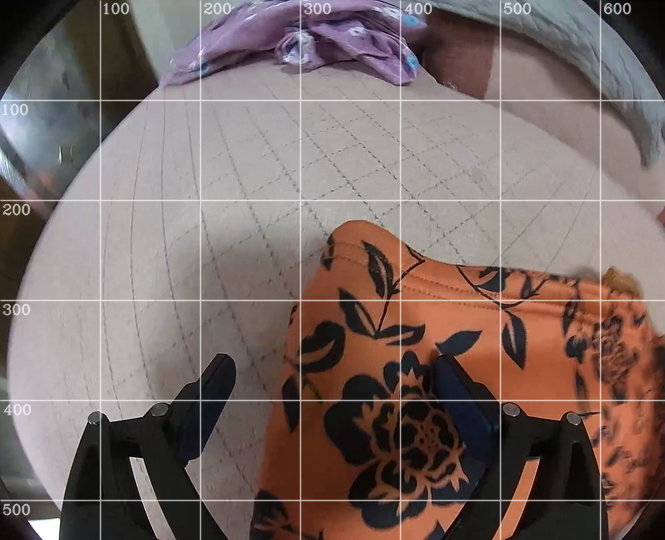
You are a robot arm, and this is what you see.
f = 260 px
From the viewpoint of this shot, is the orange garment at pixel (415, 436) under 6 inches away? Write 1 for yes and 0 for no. 1
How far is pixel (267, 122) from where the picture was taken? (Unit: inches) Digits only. 8.1
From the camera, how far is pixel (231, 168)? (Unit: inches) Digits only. 7.1
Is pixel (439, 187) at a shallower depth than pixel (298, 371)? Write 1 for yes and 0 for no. 0
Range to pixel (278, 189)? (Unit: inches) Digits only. 6.6
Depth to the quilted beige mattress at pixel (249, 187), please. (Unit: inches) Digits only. 6.7
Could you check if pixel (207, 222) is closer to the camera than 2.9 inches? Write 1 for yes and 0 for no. 0
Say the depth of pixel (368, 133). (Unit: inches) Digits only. 7.7
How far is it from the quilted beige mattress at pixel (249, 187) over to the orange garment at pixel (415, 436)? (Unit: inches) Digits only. 7.2
